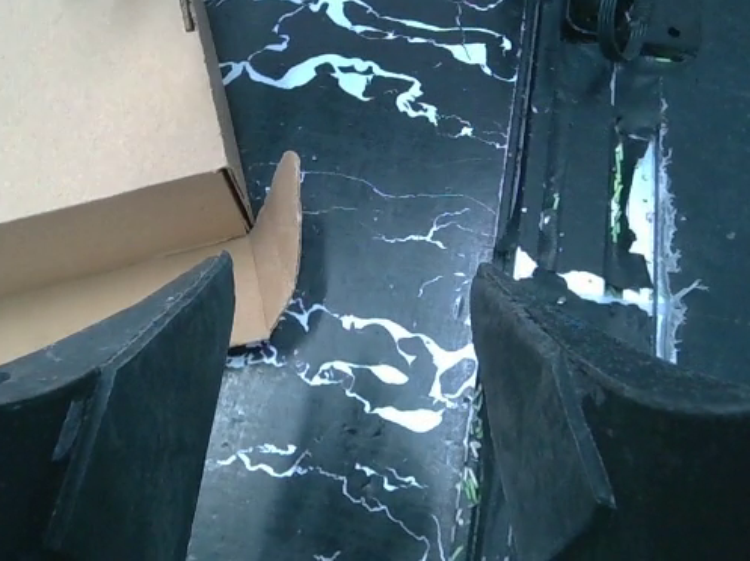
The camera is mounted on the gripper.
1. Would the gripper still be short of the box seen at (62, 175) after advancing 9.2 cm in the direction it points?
no
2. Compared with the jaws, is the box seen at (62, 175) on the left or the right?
left
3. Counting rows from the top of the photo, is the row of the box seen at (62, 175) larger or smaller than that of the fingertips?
smaller
